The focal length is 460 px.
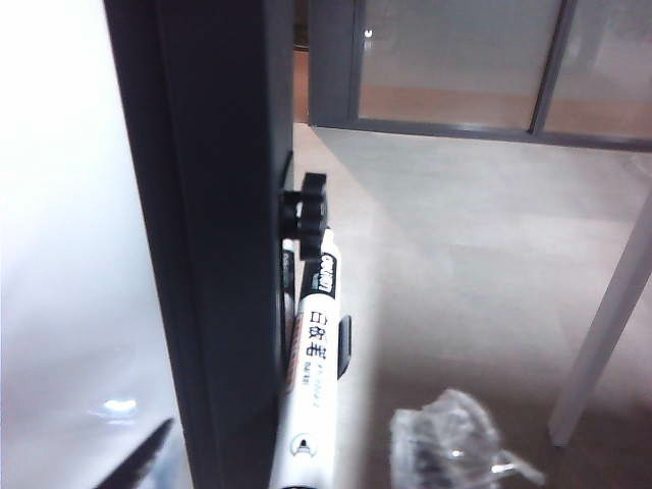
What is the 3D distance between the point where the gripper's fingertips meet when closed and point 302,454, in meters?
0.02

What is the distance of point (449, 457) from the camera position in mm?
81

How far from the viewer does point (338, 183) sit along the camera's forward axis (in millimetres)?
2051

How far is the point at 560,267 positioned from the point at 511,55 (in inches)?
49.05

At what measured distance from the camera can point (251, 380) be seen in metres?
0.14

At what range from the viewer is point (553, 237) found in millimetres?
1757

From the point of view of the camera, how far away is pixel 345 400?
3.716ft

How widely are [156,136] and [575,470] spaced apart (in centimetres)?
117.8

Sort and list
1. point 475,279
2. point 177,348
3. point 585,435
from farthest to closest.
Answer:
1. point 475,279
2. point 585,435
3. point 177,348

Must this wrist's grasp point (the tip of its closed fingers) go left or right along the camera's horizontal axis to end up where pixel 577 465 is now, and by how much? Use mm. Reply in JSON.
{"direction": "right", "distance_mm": 541}

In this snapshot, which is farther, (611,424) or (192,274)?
(611,424)

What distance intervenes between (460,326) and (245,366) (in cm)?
128.4

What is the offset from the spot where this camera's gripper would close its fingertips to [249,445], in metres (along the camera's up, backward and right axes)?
(-0.030, -0.058, -0.018)

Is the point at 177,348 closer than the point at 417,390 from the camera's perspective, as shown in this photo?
Yes

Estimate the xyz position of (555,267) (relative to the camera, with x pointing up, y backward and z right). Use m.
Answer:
(-0.084, -1.597, 0.768)

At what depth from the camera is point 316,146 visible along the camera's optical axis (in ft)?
7.87

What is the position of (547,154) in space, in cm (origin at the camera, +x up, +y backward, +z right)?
(46.3, -243.1, 112.6)

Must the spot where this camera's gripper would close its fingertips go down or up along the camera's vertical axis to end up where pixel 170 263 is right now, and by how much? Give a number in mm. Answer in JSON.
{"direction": "up", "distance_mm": 32}

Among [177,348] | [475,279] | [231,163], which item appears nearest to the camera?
[231,163]

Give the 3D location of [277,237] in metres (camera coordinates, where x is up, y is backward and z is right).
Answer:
(0.001, -0.112, -0.013)

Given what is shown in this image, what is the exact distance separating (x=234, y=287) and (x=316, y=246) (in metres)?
0.02

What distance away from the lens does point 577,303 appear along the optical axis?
56.79 inches

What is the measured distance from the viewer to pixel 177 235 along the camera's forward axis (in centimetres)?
11.5

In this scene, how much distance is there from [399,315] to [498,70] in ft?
5.28

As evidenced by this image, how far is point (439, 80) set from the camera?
7.929 feet

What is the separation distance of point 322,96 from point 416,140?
22.14 inches

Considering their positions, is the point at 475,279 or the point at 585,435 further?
the point at 475,279
